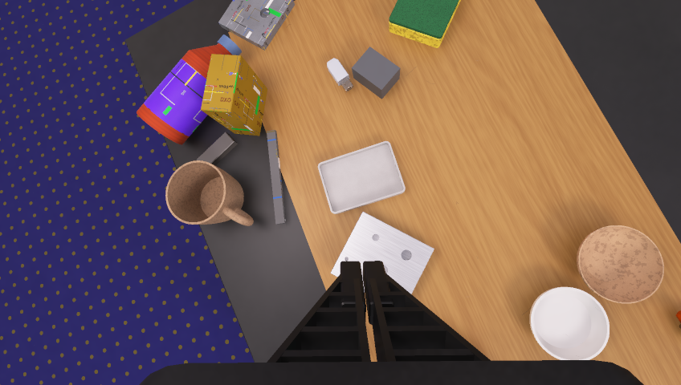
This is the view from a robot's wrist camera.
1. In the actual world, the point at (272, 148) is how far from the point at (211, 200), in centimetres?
11.0 centimetres.
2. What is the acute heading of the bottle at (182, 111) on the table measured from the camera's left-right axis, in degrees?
50°.
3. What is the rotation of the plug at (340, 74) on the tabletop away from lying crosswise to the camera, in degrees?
58°.
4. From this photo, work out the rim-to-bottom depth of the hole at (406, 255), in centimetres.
1.1 centimetres.
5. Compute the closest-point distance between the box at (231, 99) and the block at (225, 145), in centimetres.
0.6 centimetres.
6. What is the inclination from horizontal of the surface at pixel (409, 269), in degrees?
0°.
